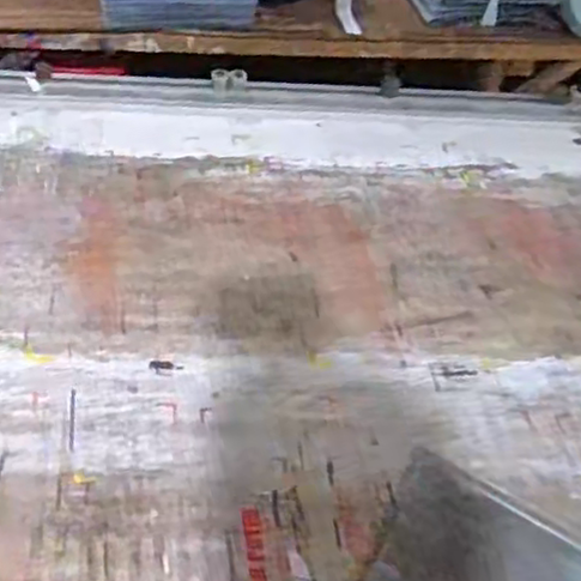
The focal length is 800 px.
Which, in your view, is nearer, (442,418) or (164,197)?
(442,418)

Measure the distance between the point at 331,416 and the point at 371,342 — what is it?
0.407 feet

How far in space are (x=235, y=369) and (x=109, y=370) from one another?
14.9cm

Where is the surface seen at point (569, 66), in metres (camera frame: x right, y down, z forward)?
(0.573, -0.471, 1.724)

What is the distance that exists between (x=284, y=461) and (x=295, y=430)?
0.137 ft

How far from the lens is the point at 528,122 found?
4.559ft

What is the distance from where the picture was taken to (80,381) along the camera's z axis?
0.916 meters

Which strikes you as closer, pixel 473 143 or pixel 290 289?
pixel 290 289

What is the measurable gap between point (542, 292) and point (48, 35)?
1027 mm

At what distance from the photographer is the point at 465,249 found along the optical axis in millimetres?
1162

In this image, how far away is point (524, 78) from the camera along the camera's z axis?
1745 mm

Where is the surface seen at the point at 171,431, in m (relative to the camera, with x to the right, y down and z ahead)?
(-0.133, 0.151, 0.907)

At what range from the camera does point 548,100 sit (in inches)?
56.26

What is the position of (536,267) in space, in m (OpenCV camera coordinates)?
(0.329, -0.040, 1.184)

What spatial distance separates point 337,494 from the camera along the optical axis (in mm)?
903

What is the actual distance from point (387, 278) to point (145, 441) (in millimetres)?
405

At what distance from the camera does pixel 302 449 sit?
929mm

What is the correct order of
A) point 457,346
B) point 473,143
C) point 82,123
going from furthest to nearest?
point 473,143 → point 82,123 → point 457,346

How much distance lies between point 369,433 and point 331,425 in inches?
1.66

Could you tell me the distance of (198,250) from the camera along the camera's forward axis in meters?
1.076

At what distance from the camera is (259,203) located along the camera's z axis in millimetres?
1158

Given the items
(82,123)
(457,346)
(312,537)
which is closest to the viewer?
(312,537)

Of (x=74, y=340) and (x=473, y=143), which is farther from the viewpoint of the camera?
(x=473, y=143)
